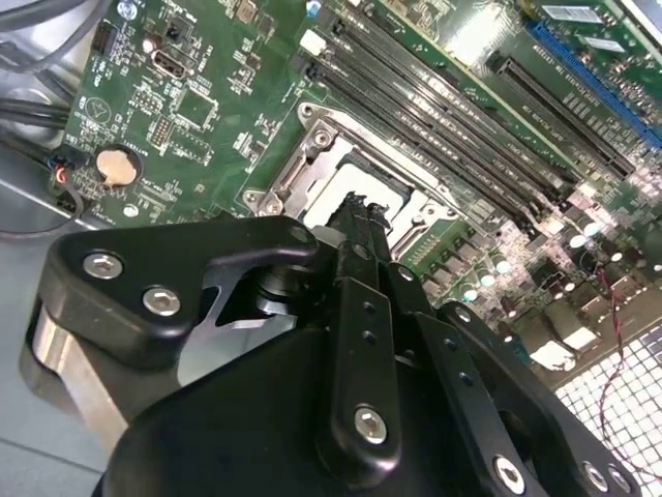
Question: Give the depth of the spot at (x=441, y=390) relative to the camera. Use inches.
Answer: Approximately 3.1 inches.

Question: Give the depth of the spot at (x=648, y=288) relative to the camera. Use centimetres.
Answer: Approximately 22.8 centimetres.

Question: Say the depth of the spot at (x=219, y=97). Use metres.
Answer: Approximately 0.195 metres.

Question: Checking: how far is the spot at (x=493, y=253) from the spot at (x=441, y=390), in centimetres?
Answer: Approximately 17.7 centimetres.

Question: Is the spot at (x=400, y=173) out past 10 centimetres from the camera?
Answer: Yep.

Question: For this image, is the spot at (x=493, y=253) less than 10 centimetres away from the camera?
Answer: Nope.

